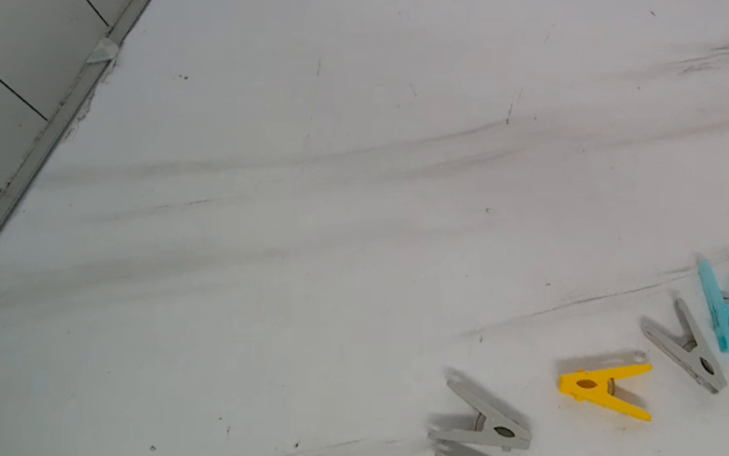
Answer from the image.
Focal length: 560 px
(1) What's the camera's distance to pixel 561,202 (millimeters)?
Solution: 353 mm
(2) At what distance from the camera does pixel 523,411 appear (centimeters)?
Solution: 31.1 cm
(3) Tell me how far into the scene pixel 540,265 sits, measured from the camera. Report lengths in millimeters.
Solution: 340 mm
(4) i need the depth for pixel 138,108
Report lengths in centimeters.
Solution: 42.3 cm
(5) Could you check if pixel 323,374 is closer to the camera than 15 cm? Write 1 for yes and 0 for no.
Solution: 0
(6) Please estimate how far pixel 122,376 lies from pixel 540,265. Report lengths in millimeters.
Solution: 240 mm
